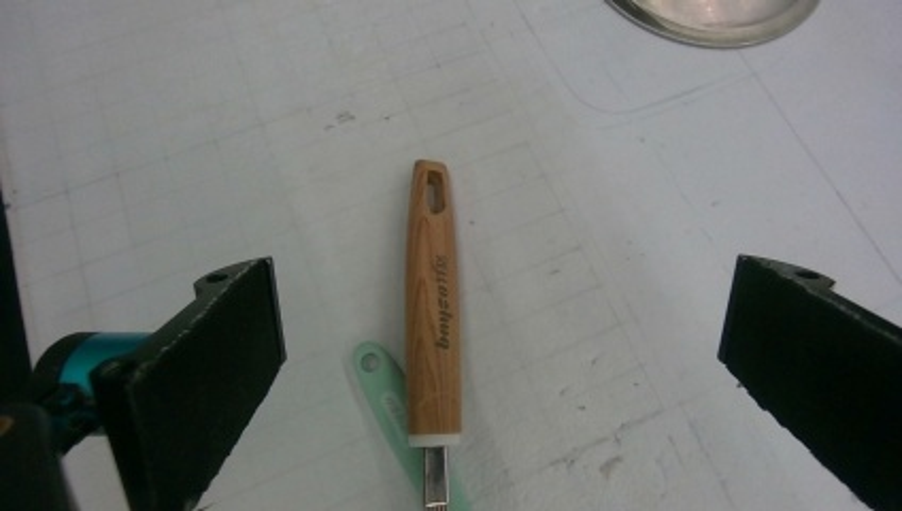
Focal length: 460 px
Operator: Before I do anything, I need to know how wide the wooden handle at (432, 309) is. Give it in inches.
Robot: 0.8
Operator: Work out how long the wooden handle at (432, 309) is. Give it in inches.
Robot: 4.6
Operator: What is the depth value of the wooden handle at (432, 309), in inches?
Robot: 7.2
